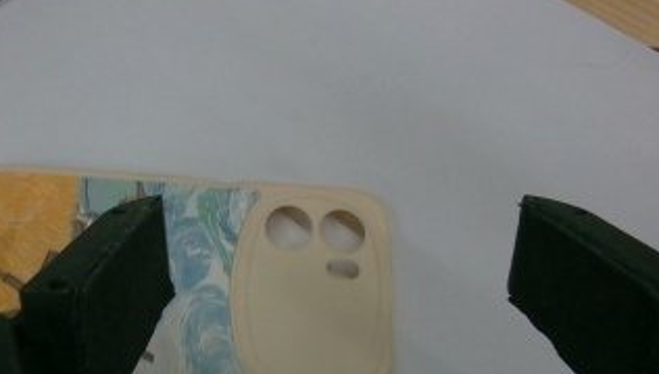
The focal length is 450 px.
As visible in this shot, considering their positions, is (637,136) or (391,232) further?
(637,136)

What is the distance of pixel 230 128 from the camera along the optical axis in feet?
0.67

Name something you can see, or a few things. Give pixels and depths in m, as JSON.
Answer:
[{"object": "case", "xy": [276, 295], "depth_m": 0.166}]

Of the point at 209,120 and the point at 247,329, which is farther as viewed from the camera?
the point at 209,120

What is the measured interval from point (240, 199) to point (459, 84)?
0.416ft

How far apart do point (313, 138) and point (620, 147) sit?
5.90 inches

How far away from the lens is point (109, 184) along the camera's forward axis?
173 mm

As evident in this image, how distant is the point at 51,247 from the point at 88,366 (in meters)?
0.12

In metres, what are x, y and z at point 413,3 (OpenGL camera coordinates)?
(0.046, 0.100, -0.252)

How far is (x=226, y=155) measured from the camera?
0.655 ft

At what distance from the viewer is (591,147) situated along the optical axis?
227 millimetres

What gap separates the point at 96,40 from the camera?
21.5cm

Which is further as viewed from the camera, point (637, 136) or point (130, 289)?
point (637, 136)

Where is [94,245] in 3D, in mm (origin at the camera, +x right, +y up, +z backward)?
(-41, -10, -76)

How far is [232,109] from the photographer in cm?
21.0

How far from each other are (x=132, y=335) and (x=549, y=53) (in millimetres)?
247

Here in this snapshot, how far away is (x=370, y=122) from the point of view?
0.22m

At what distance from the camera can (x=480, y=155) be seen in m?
0.22
